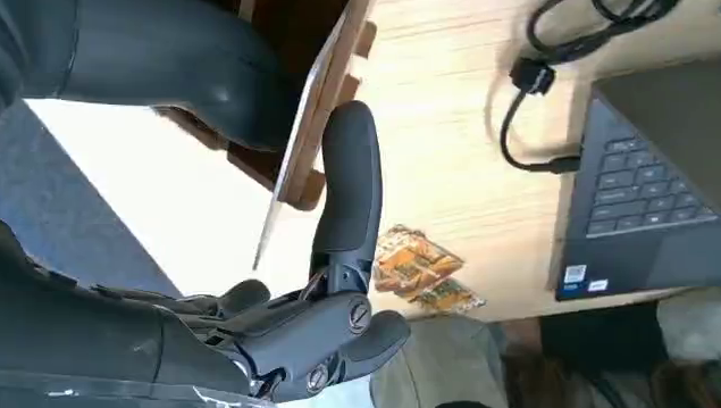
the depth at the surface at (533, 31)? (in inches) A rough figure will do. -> 12 in
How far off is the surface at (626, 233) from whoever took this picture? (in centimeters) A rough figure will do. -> 43 cm
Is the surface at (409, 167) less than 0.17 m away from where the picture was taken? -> no
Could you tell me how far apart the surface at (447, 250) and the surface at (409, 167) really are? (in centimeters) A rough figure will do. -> 11 cm
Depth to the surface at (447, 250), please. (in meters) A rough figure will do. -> 0.45 m
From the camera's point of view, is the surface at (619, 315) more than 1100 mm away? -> no
